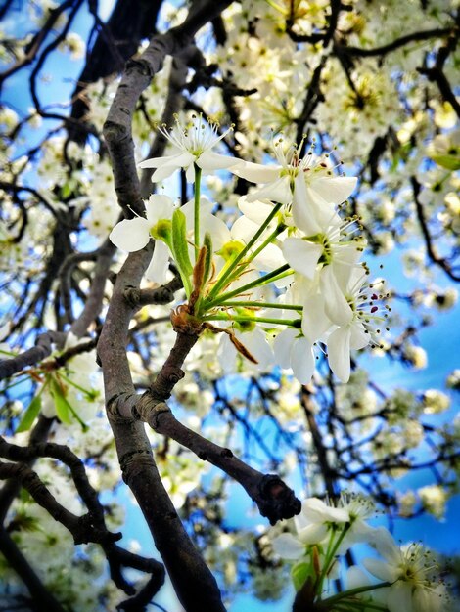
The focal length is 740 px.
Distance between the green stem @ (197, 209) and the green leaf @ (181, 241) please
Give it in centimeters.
0.9 cm
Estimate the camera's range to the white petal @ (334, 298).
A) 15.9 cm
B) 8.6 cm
A
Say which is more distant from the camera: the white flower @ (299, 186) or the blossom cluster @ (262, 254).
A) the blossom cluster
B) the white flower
A
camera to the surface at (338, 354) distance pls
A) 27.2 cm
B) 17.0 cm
B
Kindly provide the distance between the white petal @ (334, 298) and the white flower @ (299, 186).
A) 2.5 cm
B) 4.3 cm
A
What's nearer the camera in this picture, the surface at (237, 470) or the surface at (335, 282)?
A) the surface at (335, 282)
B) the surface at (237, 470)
B
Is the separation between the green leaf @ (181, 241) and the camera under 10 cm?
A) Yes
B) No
B
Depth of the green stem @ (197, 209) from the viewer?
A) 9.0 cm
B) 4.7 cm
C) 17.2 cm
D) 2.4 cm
C
